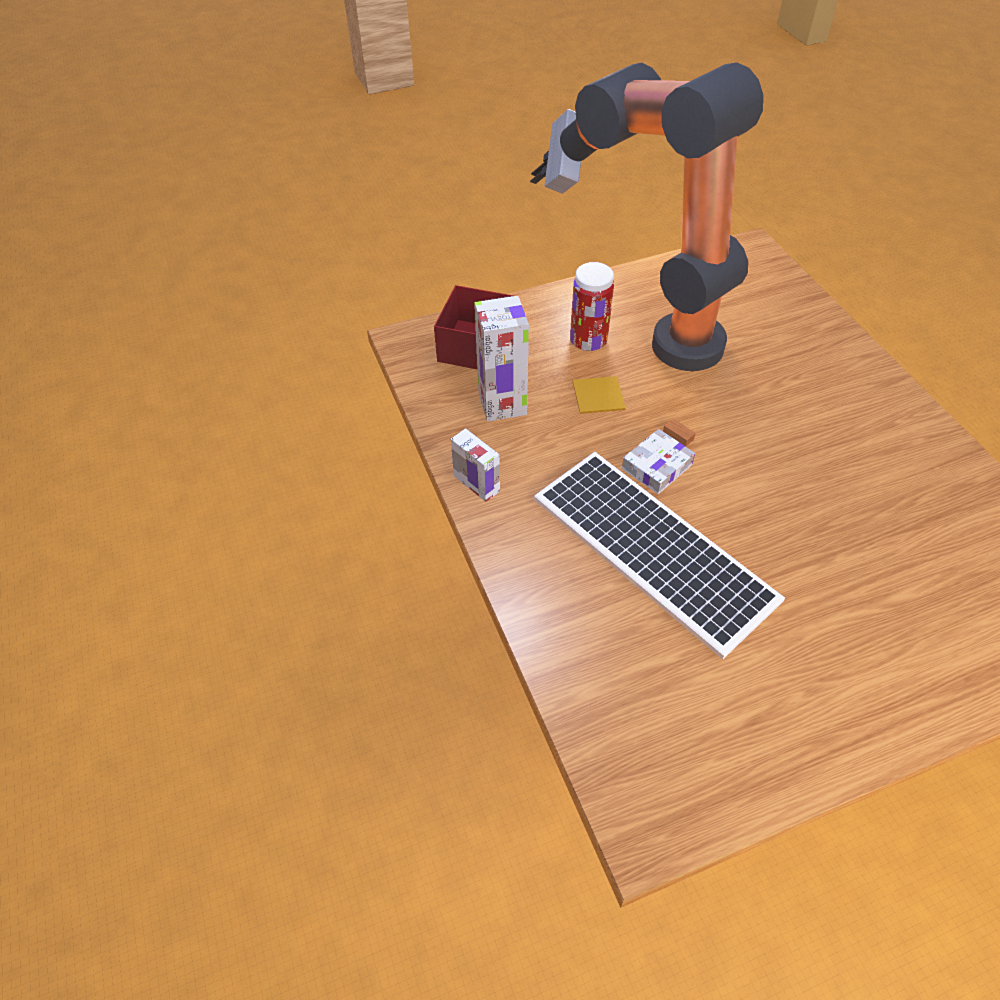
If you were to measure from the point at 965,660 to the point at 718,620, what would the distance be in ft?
1.05

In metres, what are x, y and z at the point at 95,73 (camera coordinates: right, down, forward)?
(-1.650, -1.740, 3.416)

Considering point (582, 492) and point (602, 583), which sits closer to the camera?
point (602, 583)

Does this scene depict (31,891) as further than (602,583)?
Yes

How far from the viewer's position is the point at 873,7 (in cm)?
371.8

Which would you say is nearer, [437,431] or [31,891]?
[437,431]

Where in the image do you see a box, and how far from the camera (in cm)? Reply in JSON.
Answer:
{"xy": [502, 357], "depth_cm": 125.8}

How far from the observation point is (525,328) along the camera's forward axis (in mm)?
1224

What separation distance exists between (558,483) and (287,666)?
82.6cm

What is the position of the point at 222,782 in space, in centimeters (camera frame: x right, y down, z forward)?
(-53.4, 54.4, 161.2)

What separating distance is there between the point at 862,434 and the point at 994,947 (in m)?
0.91

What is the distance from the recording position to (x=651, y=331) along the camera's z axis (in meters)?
1.49

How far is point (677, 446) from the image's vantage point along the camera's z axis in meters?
1.28

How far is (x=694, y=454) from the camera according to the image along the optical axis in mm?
1278

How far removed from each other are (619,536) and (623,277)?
618 mm

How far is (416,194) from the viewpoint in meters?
2.85

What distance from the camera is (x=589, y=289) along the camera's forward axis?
53.40 inches

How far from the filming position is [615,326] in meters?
1.50
